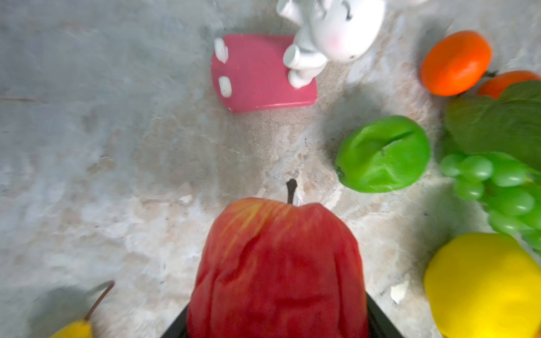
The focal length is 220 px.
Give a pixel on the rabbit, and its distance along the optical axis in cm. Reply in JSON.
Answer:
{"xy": [335, 20], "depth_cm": 9.9}

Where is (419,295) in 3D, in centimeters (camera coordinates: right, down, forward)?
(13.2, 10.4, 18.4)

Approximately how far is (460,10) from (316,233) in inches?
10.32

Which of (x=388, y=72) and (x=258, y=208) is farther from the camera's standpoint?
(x=388, y=72)

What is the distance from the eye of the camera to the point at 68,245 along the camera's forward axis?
150 mm

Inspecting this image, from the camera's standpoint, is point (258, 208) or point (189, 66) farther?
point (189, 66)

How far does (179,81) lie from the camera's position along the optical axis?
0.16 m

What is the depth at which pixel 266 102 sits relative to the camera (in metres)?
0.16

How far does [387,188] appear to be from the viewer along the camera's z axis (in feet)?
0.46

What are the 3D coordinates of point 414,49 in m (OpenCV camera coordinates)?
(0.129, -0.099, 0.191)

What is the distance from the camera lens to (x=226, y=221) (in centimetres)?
7.0

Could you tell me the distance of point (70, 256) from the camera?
5.88 inches

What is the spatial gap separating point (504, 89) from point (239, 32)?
0.693 ft

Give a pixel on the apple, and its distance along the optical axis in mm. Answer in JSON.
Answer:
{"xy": [278, 277], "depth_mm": 59}

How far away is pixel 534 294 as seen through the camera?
133mm

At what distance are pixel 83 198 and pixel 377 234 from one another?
0.729ft

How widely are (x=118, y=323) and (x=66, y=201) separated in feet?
0.28

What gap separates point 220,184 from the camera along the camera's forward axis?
0.16 metres
